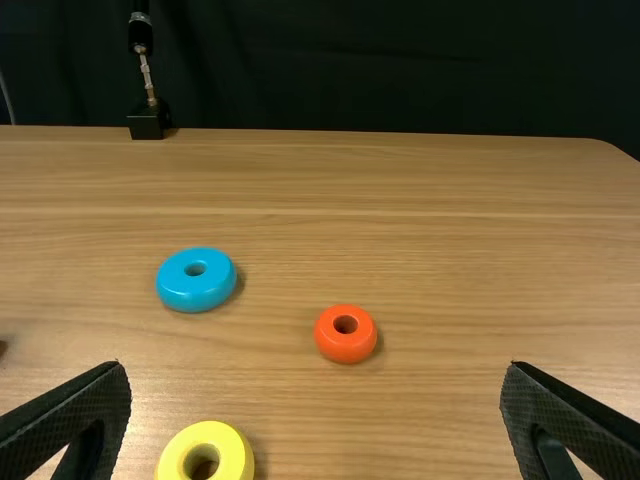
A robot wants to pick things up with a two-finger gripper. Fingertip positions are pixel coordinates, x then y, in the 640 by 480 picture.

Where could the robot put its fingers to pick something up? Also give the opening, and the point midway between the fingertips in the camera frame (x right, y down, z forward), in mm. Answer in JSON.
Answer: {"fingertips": [[299, 334], [390, 347]], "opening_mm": 65, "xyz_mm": [22, 70, 275]}

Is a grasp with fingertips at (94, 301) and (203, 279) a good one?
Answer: No

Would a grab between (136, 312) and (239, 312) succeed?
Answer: No

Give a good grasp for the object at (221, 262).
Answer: [[144, 297], [249, 274]]

